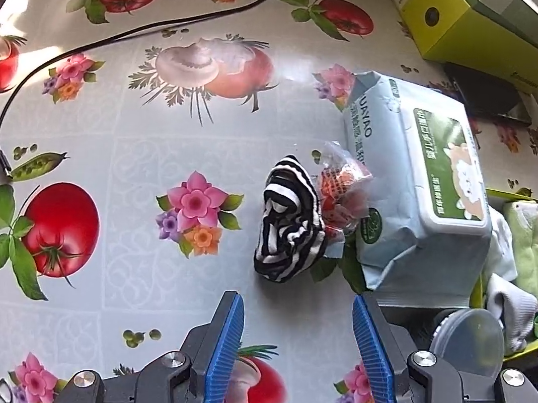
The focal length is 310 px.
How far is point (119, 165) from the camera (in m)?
0.19
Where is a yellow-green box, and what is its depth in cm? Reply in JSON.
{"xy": [449, 30], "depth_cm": 26.4}
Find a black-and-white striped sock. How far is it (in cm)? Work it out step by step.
Location: (293, 239)
Opposite edges: (286, 280), (302, 167)
Size in the image = √((302 - 286)² + (280 - 167)²) = 114 px
Actual size ≈ 6.9 cm
Depth = focal length · actual size / size in the image = 310 · 6.9 / 114 = 18.8 cm
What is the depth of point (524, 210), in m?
0.25
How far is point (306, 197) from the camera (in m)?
0.18
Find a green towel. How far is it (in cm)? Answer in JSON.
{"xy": [525, 216], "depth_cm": 24.5}
